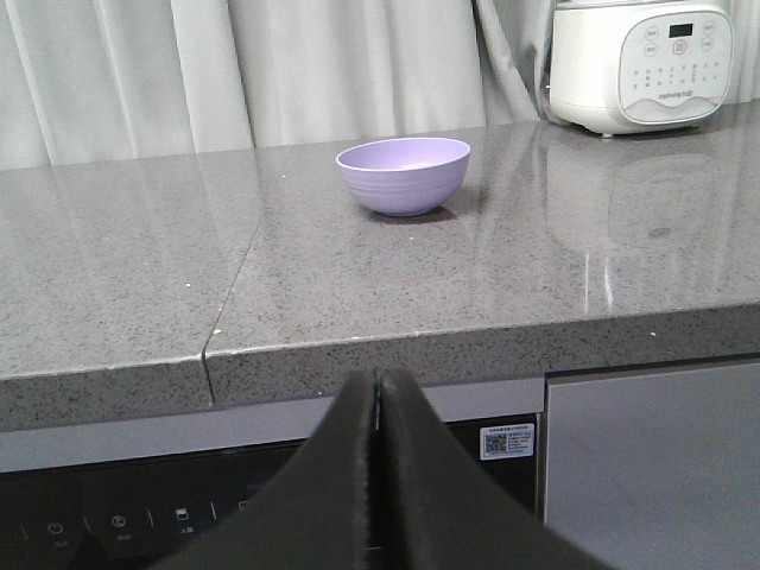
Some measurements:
**The bowl at column 397, row 177, left or right of the fingertips, and how much?**
About 2.1 cm right, I think.

**Determine the axial distance between the fingertips and the bowl at column 397, row 177.**
Still 42.1 cm.

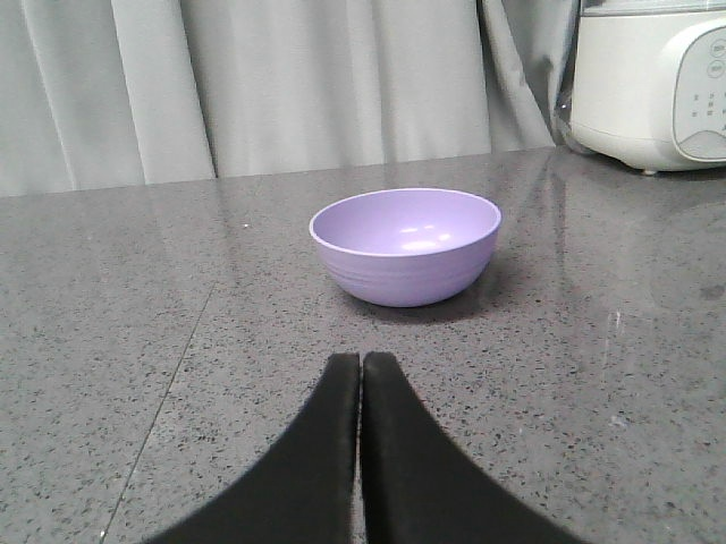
**The lavender bowl at column 379, row 231, left or right of the fingertips, and how much?**
About 1.7 cm right, I think.

**Determine the axial distance between the fingertips and the lavender bowl at column 379, row 231.**
Still 32.3 cm.

